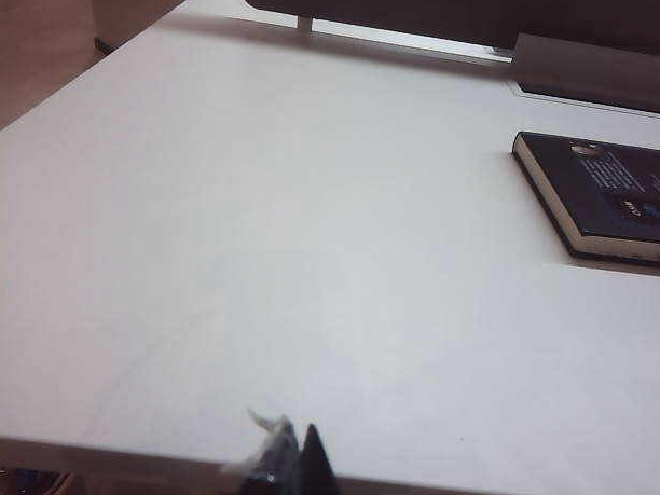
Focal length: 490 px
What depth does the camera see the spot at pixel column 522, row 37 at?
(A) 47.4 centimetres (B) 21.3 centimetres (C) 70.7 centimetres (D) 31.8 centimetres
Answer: C
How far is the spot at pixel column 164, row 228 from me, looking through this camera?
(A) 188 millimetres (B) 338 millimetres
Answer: B
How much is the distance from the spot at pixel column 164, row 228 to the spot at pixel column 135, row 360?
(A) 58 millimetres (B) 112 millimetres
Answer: B
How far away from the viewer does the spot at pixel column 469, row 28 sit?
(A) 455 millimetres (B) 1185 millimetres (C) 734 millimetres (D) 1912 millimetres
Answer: C
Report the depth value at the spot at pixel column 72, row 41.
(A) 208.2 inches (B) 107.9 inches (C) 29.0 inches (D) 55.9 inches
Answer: B
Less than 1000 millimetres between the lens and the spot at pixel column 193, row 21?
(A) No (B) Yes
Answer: B
